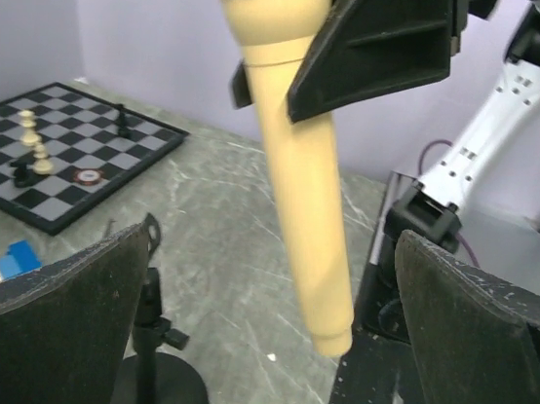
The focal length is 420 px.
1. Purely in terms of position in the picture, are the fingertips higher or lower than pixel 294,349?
higher
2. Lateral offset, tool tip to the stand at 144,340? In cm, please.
10cm left
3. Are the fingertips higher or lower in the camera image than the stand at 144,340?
higher
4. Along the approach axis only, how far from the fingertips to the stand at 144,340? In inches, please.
approx. 1in
